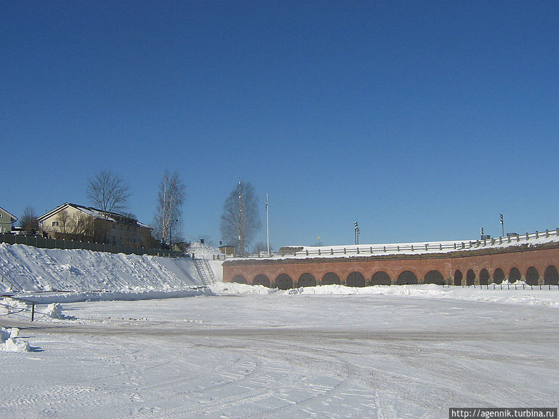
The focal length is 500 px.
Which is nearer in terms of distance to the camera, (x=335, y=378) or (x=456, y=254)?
(x=335, y=378)

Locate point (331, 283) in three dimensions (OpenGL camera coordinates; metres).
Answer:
(6.19, -8.79, -58.62)

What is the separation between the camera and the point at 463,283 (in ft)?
169

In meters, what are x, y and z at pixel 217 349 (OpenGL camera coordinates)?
(-1.64, -3.66, -13.03)

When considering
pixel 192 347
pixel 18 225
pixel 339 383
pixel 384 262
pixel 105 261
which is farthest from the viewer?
pixel 18 225

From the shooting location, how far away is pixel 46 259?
40.3 metres

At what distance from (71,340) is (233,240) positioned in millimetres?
56576

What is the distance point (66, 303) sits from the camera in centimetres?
3081

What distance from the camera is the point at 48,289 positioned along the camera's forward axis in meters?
35.4

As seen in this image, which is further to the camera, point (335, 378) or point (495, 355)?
point (495, 355)

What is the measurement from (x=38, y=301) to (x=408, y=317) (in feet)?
68.9

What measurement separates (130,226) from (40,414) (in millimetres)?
64041

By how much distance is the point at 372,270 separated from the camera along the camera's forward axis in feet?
181

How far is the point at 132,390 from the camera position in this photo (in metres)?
8.14

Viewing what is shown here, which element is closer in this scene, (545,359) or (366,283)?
(545,359)

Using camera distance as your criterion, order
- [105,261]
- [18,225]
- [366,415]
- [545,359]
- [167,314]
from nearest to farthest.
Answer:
[366,415], [545,359], [167,314], [105,261], [18,225]

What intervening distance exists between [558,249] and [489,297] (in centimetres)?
902

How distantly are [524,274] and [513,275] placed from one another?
1890 mm

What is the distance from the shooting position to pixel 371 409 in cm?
707

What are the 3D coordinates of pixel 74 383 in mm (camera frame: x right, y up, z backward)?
(-3527, -2997, -8570)

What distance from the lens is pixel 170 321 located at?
2144cm

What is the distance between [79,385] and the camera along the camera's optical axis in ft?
27.5

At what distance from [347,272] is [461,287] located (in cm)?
1458
